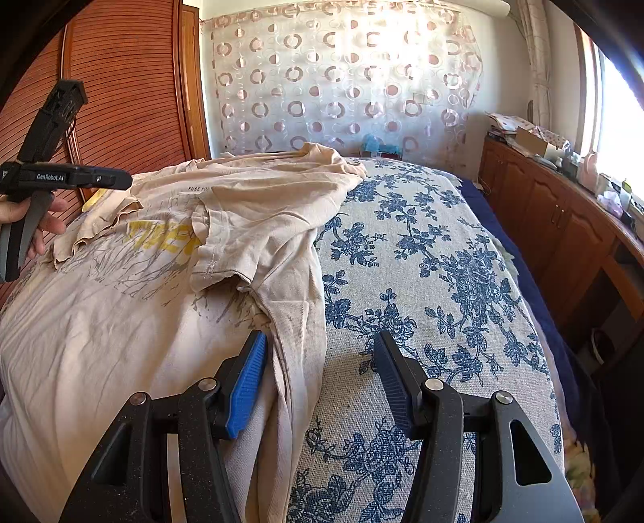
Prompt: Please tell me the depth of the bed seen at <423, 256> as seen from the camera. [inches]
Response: 7.4 in

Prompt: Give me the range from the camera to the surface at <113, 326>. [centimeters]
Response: 13.3 cm

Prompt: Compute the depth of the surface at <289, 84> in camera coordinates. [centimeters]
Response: 153.2 cm

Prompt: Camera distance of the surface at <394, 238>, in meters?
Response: 0.205 m

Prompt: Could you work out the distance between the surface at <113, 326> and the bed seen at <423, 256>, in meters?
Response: 0.241 m

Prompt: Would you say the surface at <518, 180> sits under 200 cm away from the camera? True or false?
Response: true

